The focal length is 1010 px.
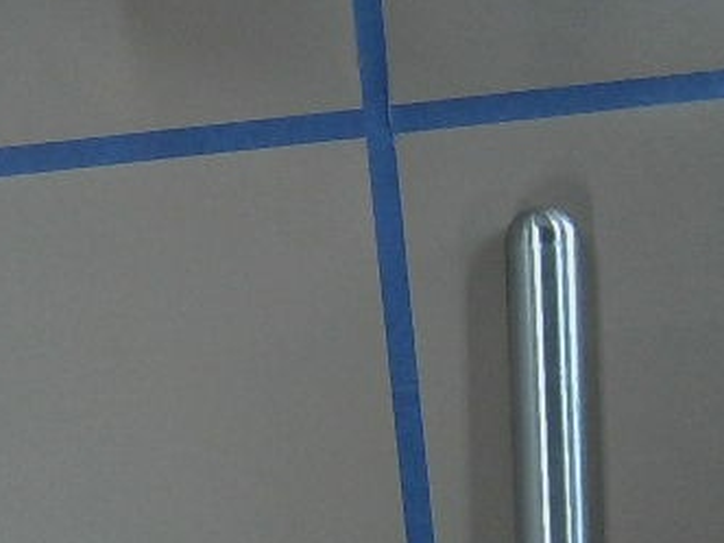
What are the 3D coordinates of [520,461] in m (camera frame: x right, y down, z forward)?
(0.055, 0.067, 0.361)

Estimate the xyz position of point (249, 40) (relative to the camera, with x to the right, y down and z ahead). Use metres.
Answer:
(-0.038, -0.078, 0.347)

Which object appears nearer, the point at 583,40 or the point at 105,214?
the point at 105,214

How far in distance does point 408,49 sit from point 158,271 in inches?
4.51

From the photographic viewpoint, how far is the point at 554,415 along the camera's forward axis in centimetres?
35.6

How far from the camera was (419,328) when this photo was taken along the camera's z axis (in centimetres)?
35.7

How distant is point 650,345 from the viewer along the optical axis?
1.208 feet

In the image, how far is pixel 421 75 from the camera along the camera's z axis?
1.166 feet

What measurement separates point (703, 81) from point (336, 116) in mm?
128

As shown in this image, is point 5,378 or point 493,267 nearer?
point 5,378

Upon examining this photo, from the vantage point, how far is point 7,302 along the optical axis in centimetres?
33.7

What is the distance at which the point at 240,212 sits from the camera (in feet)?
1.140

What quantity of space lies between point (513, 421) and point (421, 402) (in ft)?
0.109

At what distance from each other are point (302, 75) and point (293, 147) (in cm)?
2.4

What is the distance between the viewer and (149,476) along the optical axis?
345mm

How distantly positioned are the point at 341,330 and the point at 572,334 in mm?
79

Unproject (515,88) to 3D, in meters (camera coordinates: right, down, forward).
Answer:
(0.052, -0.063, 0.360)

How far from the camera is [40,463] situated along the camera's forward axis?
1.113 feet

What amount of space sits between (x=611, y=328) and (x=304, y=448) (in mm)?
116

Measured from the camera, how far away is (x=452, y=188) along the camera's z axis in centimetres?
35.8

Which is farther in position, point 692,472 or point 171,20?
point 692,472
